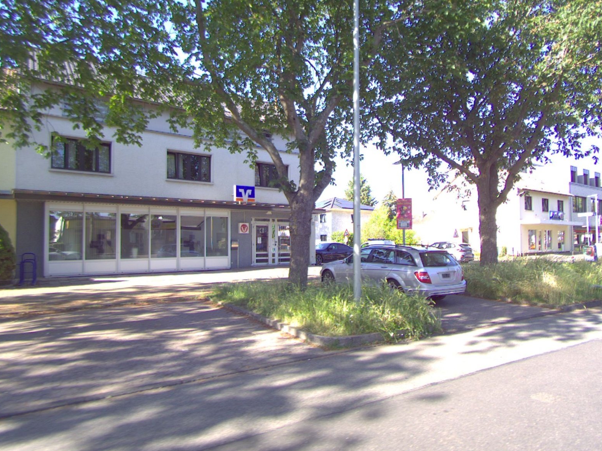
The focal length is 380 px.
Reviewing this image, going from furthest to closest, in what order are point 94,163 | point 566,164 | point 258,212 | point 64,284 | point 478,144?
point 566,164 → point 258,212 → point 94,163 → point 478,144 → point 64,284

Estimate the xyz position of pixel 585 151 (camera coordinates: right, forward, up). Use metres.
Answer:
(9.38, 13.07, 2.37)

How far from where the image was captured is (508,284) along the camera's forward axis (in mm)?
10402

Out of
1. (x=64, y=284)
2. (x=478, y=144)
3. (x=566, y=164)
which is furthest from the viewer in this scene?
(x=566, y=164)

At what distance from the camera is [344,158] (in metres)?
14.1

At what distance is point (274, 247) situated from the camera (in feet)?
68.0

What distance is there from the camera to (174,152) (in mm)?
17782

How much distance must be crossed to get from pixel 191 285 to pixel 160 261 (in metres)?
5.62

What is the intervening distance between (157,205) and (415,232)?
41341mm

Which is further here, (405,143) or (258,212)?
(258,212)

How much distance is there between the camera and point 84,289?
418 inches

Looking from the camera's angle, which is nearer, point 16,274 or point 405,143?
point 405,143

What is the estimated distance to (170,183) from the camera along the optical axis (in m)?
17.1

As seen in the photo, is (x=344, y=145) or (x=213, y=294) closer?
(x=213, y=294)

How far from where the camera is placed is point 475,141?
1284 centimetres

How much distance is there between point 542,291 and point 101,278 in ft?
45.2

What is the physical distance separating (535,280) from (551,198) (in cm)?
3714

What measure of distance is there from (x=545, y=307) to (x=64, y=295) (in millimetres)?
11893

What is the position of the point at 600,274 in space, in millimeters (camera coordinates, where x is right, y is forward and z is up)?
(9197, 12154, -1438)

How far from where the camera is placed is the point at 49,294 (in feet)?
31.5

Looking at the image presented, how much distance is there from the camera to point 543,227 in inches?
1607

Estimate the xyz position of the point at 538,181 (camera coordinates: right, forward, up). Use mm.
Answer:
(25661, 42524, 4605)

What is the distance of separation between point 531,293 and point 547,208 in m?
32.4
